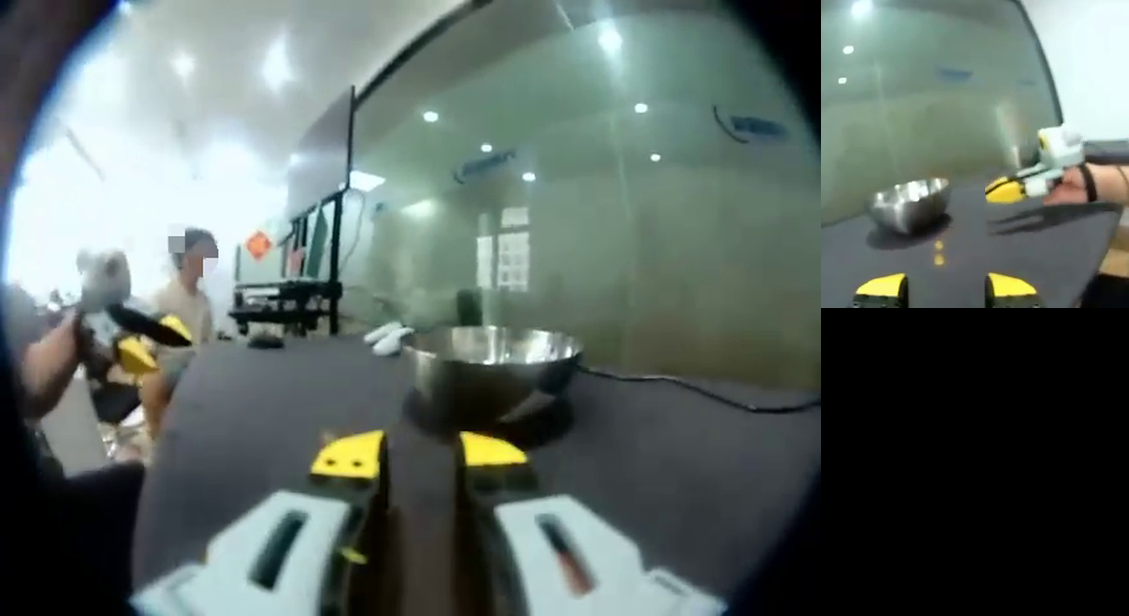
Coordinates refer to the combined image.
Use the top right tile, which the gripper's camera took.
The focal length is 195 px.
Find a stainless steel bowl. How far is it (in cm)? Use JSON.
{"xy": [911, 204], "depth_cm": 33.6}
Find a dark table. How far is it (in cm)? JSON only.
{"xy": [831, 281], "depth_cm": 25.8}
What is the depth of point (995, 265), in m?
0.245
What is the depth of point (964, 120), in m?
0.907
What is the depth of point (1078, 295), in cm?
14.4
